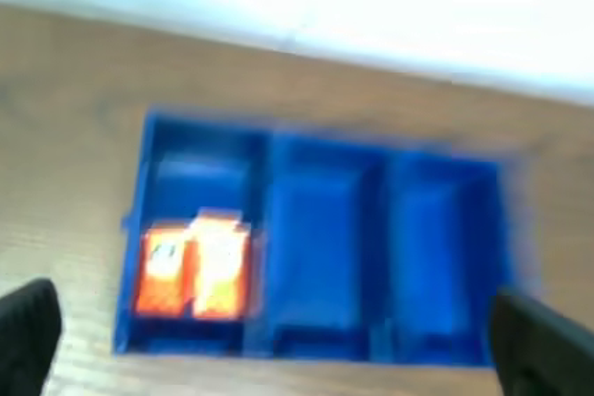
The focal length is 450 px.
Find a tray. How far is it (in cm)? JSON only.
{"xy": [448, 244], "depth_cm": 42.4}
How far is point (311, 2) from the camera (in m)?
0.39
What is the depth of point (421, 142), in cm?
46.9
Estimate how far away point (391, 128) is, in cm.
46.6
